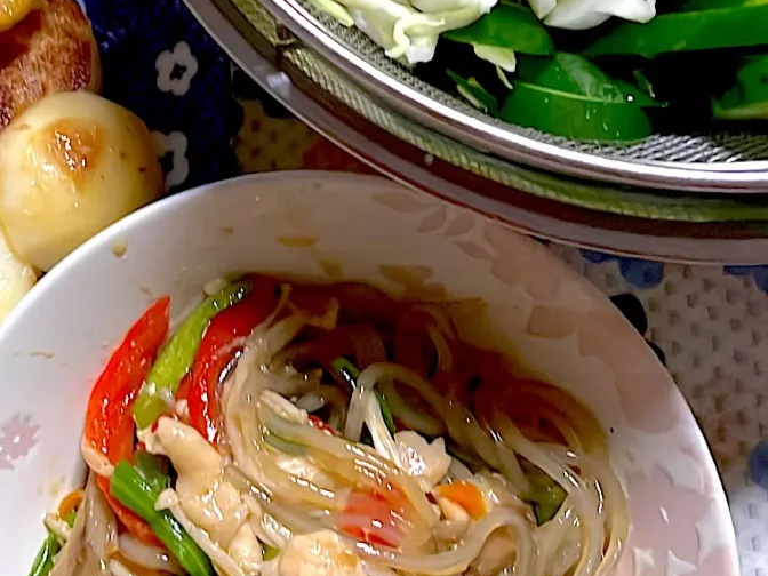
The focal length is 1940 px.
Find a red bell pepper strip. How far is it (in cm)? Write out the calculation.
Location: (121, 398)
Edge pixels: (113, 511), (154, 304)
Size in the image = √((154 − 113)² + (511 − 304)²) = 211 px
Real size ≈ 4.5 cm
Depth = focal length × real size ÷ size in the image = 1940 × 4.5 ÷ 211 = 41.4 cm
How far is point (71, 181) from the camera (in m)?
0.42
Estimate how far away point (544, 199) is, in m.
0.39
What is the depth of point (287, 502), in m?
0.40
